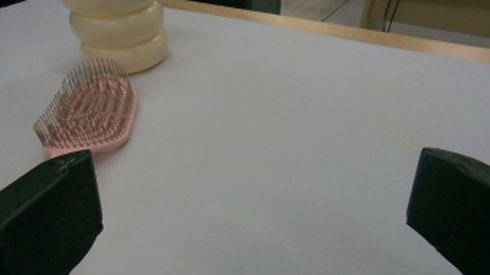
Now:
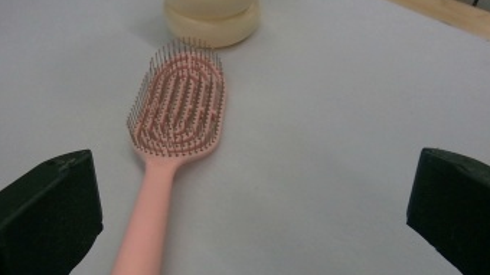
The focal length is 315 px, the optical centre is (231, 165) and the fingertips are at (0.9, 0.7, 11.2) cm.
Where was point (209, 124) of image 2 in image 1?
[118, 124]
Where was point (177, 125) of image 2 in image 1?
[86, 127]
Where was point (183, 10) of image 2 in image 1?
[96, 44]
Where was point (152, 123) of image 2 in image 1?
[62, 129]
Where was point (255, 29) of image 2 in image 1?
[166, 56]
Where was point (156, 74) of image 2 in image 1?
[68, 91]
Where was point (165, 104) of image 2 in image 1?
[75, 114]
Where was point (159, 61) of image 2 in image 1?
[71, 80]
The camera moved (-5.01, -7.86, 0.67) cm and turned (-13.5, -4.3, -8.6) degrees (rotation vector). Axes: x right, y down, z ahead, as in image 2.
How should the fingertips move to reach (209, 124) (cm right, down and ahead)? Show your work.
In image 1: (118, 124)
Lens distortion: small
With the camera's turn undone = (118, 124) rotated by (13.5, 4.3, 8.6) degrees = (151, 31)
Disparity in y = 31 - 124 = -93 px
Pixels from centre = 31 - 165 = -134 px
Depth = (focal length × move down - pixels from centre × move ahead) / disparity = (315 × (-7.86) - (-134) × 0.67) / (-93) = (-2475.9 - (-89.78)) / (-93) = -2386.12 / (-93) = 25.7 cm
Right of the camera = (x - centre x) × depth / focal length = (209 - 231) × 25.7 / 315 = -1.8 cm
Down from the camera = (y - centre y) × depth / focal length = (124 - 165) × 25.7 / 315 = -3.3 cm
Offset = (right, down, depth) - fingertips = (-1.8, -3.3, 25.7) - (0.9, 0.7, 11.2) = (-2.7, -4.0, 14.5) cm
Would closing now pinch that exact spot? no
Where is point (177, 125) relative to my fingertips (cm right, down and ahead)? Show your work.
In image 1: (86, 127)
Lens distortion: small
With the camera's turn undone = (86, 127) rotated by (13.5, 4.3, 8.6) degrees = (118, 30)
Disparity in y = 30 - 125 = -95 px
Pixels from centre = 30 - 165 = -135 px
Depth = (focal length × move down - pixels from centre × move ahead) / disparity = (315 × (-7.86) - (-135) × 0.67) / (-95) = (-2475.9 - (-90.45)) / (-95) = -2385.45 / (-95) = 25.1 cm
Right of the camera = (x - centre x) × depth / focal length = (177 - 231) × 25.1 / 315 = -4.3 cm
Down from the camera = (y - centre y) × depth / focal length = (125 - 165) × 25.1 / 315 = -3.2 cm
Offset = (right, down, depth) - fingertips = (-4.3, -3.2, 25.1) - (0.9, 0.7, 11.2) = (-5.2, -3.9, 13.9) cm
Would closing now pinch that exact spot? no
